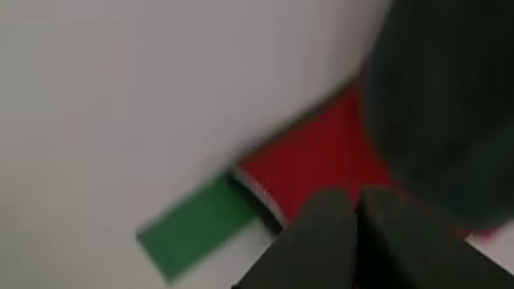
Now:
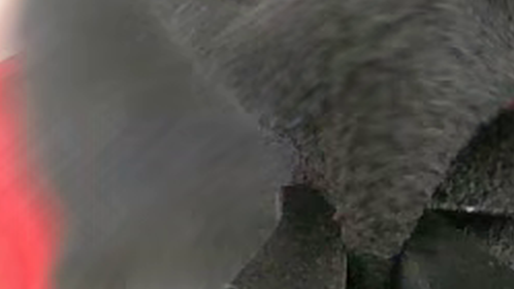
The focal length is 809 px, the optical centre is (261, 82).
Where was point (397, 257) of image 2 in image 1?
on the gripper
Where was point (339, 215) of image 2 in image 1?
on the gripper
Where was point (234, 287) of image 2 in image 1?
on the gripper
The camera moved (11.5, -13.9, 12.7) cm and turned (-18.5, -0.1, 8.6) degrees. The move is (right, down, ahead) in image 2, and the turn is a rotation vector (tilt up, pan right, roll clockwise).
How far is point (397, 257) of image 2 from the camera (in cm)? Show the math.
Match in image 1: it moves with the camera, so can't triangulate
Depth by eye ≈ 8.2 cm
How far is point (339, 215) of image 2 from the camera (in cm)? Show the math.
Match in image 1: it moves with the camera, so can't triangulate
Depth by eye ≈ 9.1 cm
